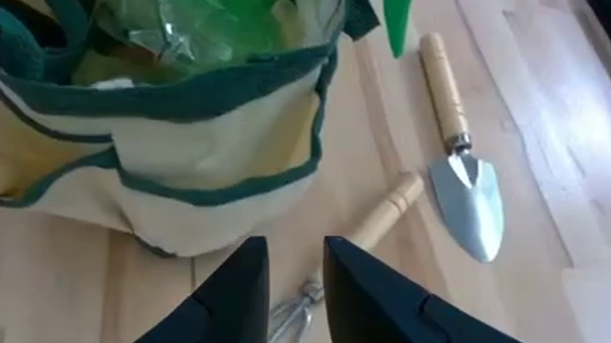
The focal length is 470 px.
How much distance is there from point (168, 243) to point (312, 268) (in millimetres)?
87

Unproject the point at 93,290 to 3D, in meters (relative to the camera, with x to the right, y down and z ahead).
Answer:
(-0.107, 0.060, 0.227)

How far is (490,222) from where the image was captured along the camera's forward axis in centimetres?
30.2

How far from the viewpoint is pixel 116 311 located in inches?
8.85

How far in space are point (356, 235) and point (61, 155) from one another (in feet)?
0.550

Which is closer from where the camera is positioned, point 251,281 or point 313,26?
point 251,281

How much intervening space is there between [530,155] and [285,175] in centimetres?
23.6

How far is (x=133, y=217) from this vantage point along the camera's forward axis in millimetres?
186

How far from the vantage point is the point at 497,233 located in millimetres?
300

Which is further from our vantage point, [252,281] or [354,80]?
[354,80]

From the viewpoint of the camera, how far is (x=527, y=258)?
298mm

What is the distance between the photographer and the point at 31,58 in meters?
0.144

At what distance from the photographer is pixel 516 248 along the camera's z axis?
0.300 meters

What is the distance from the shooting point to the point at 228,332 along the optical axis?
6.3 cm

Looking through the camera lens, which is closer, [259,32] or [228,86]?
[228,86]

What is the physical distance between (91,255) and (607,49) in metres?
0.440

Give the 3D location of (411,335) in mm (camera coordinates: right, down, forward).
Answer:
(14, 21, 62)
